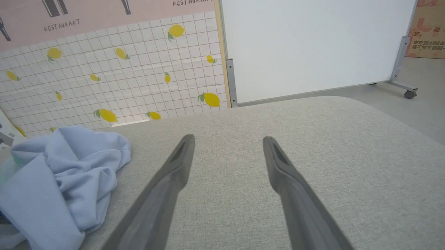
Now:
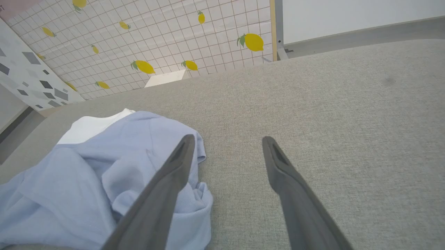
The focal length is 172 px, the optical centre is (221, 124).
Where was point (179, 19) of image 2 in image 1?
[148, 77]
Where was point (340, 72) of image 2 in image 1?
[264, 116]
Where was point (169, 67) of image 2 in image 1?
[133, 117]
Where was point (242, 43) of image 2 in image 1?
[202, 100]
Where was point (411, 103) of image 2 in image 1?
[307, 133]
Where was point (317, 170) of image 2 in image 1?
[241, 179]
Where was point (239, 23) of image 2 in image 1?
[199, 84]
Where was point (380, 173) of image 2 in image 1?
hidden
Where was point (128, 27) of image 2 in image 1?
[98, 79]
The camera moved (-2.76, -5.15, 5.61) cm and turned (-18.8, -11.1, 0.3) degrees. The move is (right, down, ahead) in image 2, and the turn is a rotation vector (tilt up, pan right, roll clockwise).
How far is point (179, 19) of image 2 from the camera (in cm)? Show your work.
Same point in image 1: (148, 77)
Lens distortion: small
Without the rotation = (148, 77) rotated by (18.8, 11.1, -0.3) degrees = (177, 14)
Parallax in y = 14 - 19 = -5 px, too small to triangulate
Depth: about 68.6 cm
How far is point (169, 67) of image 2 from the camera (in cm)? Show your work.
Same point in image 1: (133, 117)
Lens distortion: small
Without the rotation = (133, 117) rotated by (18.8, 11.1, -0.3) degrees = (167, 61)
Parallax in y = 61 - 67 = -6 px, too small to triangulate
Depth: about 85.9 cm
